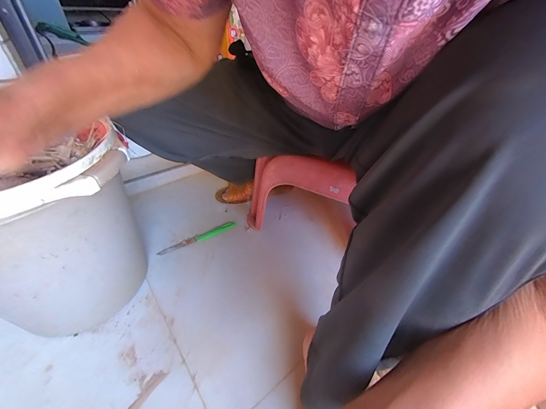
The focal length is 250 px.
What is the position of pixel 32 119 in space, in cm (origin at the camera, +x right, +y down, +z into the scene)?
(-17.0, -6.0, 17.6)

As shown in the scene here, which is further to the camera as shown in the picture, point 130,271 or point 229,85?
point 130,271

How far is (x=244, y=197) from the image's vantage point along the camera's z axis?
0.67 m

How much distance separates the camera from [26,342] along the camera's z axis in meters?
0.39

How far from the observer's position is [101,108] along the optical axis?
0.749 ft

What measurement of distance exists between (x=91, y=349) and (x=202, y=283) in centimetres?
19.4

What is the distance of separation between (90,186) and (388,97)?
0.31 meters

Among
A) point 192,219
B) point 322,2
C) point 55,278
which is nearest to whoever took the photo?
point 322,2

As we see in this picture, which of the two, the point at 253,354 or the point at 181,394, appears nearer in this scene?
the point at 181,394

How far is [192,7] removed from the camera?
21.6 cm

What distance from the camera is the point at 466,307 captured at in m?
0.16

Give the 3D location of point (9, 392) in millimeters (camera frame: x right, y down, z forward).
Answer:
(-367, 263, 346)

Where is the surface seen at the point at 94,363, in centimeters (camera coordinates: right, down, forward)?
(-27.3, 24.3, 38.0)

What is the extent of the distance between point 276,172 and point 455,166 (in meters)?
0.38

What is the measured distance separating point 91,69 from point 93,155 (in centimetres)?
11.3

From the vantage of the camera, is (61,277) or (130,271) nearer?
(61,277)

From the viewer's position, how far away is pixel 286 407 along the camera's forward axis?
0.35 meters

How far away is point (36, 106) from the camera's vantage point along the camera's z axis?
17.8cm

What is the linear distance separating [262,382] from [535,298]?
34.9cm

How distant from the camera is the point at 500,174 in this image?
0.11 metres

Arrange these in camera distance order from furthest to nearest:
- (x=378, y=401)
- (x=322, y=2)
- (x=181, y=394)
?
(x=181, y=394) → (x=378, y=401) → (x=322, y=2)

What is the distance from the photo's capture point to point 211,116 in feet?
1.25

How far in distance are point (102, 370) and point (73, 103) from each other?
38.4 cm
